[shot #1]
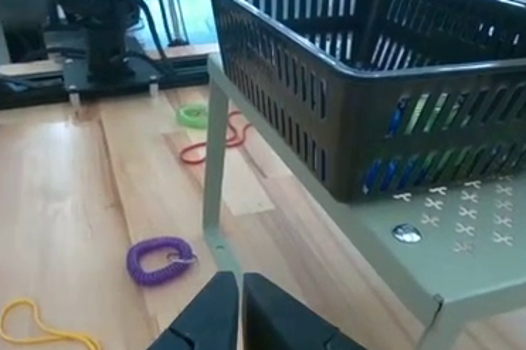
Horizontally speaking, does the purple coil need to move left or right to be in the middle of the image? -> Right.
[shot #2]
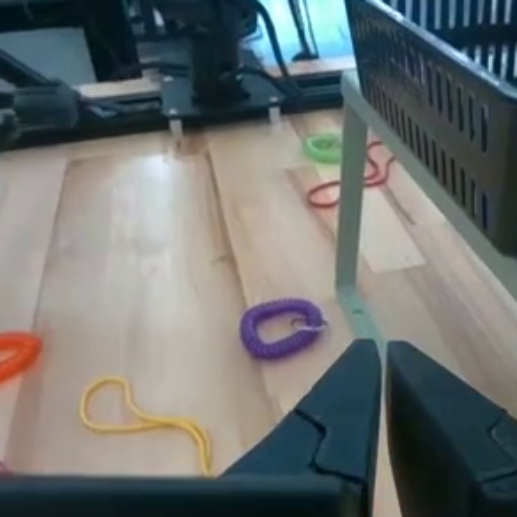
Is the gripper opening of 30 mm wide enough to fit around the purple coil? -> No.
